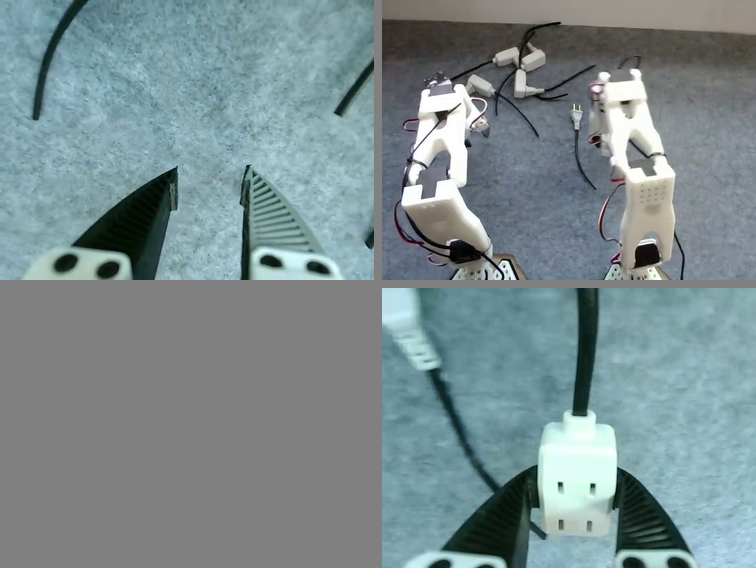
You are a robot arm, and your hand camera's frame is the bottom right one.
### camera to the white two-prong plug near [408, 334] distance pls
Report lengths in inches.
3.8

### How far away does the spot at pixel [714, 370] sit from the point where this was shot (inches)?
4.7

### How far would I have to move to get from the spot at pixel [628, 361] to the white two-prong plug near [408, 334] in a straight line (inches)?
3.4

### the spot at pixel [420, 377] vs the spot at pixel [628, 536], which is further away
spot at pixel [420, 377]

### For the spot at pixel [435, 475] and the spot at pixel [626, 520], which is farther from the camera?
spot at pixel [435, 475]

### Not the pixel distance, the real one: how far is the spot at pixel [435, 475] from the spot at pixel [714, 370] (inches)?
6.3

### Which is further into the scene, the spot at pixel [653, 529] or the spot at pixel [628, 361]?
spot at pixel [628, 361]

